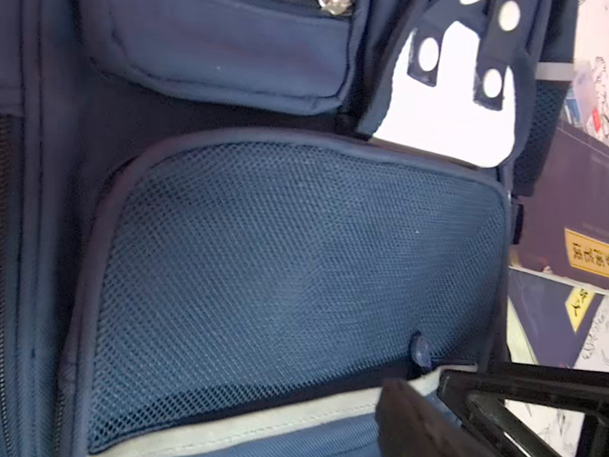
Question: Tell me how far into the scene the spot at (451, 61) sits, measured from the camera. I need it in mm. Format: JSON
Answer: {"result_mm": 213}

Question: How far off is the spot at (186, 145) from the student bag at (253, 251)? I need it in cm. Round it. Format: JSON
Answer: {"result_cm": 5}

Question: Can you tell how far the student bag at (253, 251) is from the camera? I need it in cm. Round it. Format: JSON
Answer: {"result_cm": 15}

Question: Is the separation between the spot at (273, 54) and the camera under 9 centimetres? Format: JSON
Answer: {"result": false}

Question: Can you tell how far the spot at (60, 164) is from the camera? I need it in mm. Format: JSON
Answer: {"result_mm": 107}

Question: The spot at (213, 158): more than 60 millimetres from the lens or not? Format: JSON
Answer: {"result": true}

